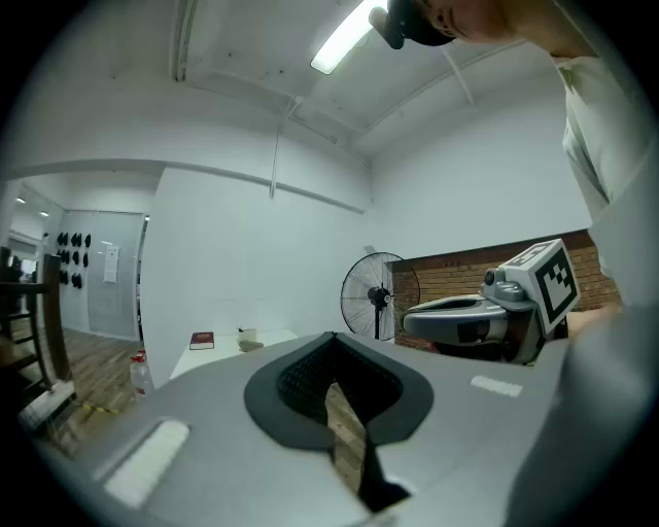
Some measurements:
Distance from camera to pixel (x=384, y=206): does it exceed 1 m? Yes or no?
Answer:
Yes
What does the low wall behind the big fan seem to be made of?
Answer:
It looks like it's made of brown bricks.
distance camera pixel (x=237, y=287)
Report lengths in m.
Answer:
About 1.07 m
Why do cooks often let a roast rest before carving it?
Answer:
Resting lets the juices settle back into the meat, so less is lost when it's sliced.
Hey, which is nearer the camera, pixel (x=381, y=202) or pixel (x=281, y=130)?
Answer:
Pixel (x=281, y=130)
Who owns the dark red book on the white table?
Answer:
Can't tell from the photo.
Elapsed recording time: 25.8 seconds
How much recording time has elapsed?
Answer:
The elapsed recording time is 25.8 seconds.
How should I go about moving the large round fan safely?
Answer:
Make sure it's switched off and the blades have stopped, then move it by its stand rather than by the wire guard.
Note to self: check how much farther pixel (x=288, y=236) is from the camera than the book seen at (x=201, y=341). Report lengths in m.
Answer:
About 0.63 m
